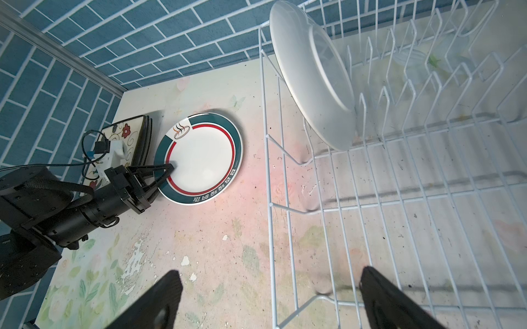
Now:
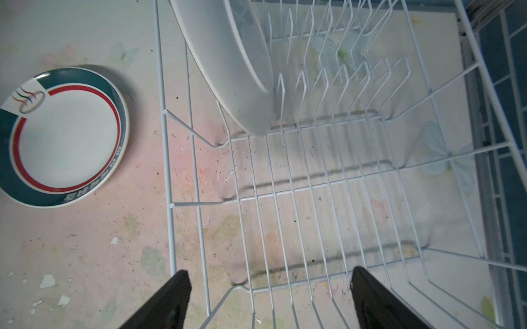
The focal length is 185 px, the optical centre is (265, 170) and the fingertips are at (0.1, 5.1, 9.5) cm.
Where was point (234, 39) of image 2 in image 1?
[319, 74]
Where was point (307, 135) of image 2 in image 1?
[394, 147]
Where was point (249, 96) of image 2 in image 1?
[332, 116]
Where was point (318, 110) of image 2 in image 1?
[405, 121]
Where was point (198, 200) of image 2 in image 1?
[288, 207]
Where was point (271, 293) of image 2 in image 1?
[358, 312]
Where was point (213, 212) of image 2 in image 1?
[298, 222]
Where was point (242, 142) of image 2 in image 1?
[325, 159]
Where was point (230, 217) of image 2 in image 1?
[314, 228]
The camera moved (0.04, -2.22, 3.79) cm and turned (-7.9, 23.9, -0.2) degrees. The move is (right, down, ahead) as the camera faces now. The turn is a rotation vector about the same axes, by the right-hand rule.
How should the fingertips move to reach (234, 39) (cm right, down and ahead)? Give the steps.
Same point in image 1: (319, 74)
Lens distortion: small
Corrected for the turn = (319, 74) rotated by (7.9, -23.9, 0.2) degrees = (242, 43)
Parallax in x = 242 − 234 = 8 px, too small to triangulate
Depth ≈ 15.8 cm
Right of the camera ≈ -2.7 cm
Down from the camera ≈ -10.4 cm
Offset = (right, down, depth) − fingertips = (-2.7, -10.4, 15.8) − (0.1, 5.1, 9.5) = (-2.8, -15.5, 6.3) cm
If I closed now, would that point be between the fingertips? no
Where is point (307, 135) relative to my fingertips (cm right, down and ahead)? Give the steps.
Same point in image 1: (394, 147)
Lens distortion: small
Corrected for the turn = (394, 147) rotated by (7.9, -23.9, 0.2) degrees = (303, 127)
Parallax in y = 127 − 135 = -8 px, too small to triangulate
Depth ≈ 29.7 cm
Right of the camera ≈ 6.7 cm
Down from the camera ≈ -5.3 cm
Offset = (right, down, depth) − fingertips = (6.7, -5.3, 29.7) − (0.1, 5.1, 9.5) = (6.6, -10.4, 20.2) cm
If I closed now, would that point be between the fingertips? no
